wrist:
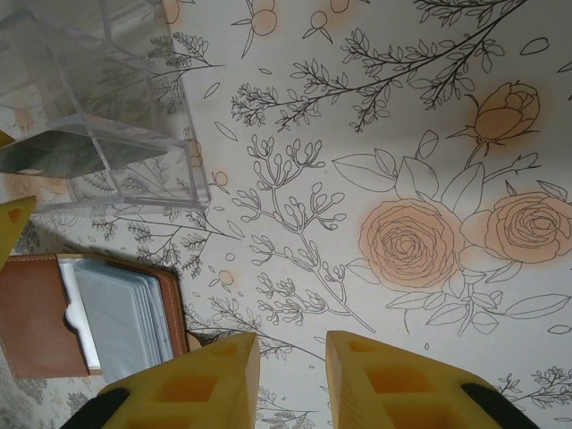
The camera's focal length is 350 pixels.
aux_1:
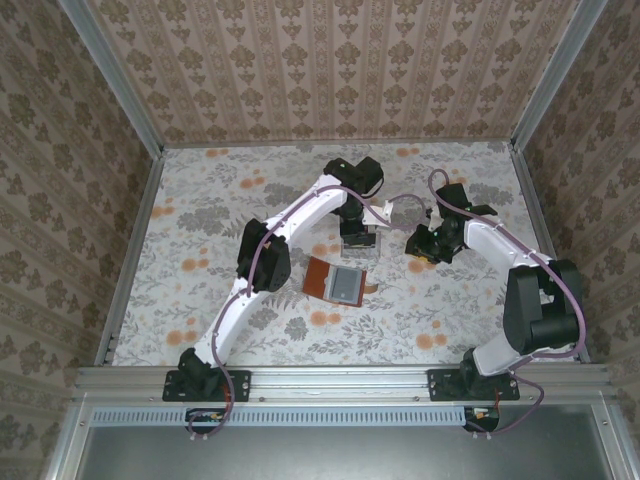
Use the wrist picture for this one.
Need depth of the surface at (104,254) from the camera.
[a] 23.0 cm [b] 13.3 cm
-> [a]
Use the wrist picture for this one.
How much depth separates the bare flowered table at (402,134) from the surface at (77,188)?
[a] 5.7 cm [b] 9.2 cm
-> [b]
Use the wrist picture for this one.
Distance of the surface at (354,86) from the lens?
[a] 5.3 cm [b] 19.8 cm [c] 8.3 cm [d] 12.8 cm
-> [d]
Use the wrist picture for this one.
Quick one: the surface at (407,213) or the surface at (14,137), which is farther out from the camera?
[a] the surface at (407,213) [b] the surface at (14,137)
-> [b]
